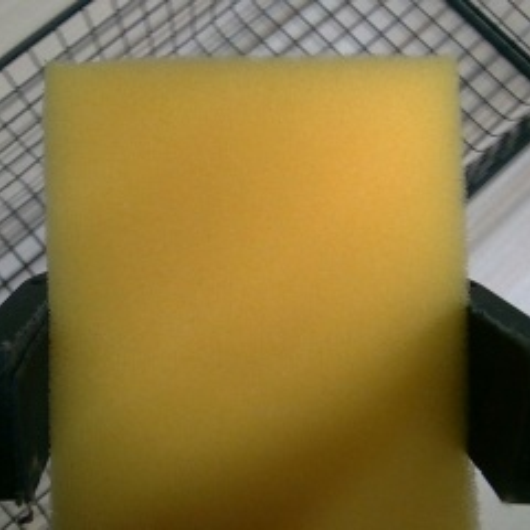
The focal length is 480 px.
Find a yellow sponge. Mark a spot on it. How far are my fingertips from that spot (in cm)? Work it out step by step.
Where the fingertips would meet: pixel (244, 297), depth ≈ 11.4 cm
Yellow sponge: pixel (257, 191), depth ≈ 7.4 cm
Forward = object depth − fingertip depth = 7.4 − 11.4 = -4.0 cm
Right of the fingertips ≈ -0.1 cm
Down from the fingertips ≈ -1.9 cm
Straight-line distance = √(forward² + right² + down²) = √((-4.0)² + (-0.1)² + (-1.9)²) = 4.4 cm
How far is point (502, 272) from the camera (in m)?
0.236
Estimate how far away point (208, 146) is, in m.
0.074
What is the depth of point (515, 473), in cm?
6.9
